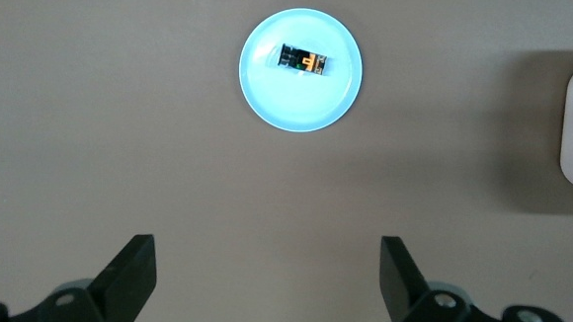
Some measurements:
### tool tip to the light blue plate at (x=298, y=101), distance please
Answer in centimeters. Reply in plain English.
Distance from the fingertips to the light blue plate: 43.9 cm.

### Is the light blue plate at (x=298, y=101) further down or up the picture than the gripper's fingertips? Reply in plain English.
The light blue plate at (x=298, y=101) is further up in the picture.

